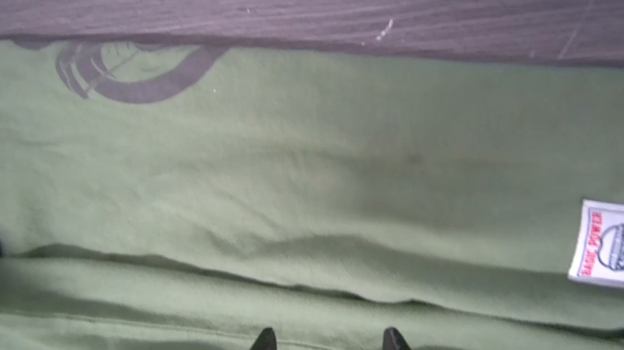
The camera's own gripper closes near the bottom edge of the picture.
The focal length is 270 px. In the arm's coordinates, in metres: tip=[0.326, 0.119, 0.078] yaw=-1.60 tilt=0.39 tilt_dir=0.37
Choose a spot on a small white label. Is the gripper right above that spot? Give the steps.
Small white label: at (619, 257)
Where the gripper would land: (349, 266)
Offset right in the image ≈ 0.137 m
Offset up in the image ≈ 0.013 m
Image right, in the arm's axes = (cos(yaw), sin(yaw)) = (cos(-1.60), sin(-1.60)) = (-0.029, -1.000)
Image up, in the arm's axes = (-sin(yaw), cos(yaw)) = (1.000, -0.029)
Move = offset right * image right + offset up * image up = 0.137 * (-0.029, -1.000) + 0.013 * (1.000, -0.029) = (0.009, -0.137) m
Target = tip + move = (0.326, 0.119) + (0.009, -0.137) = (0.335, -0.018) m
Length of the move = sqrt(0.009^2 + (-0.137)^2) = 0.137 m
Lined up (within 0.02 m)? 0.137 >= 0.02, so no
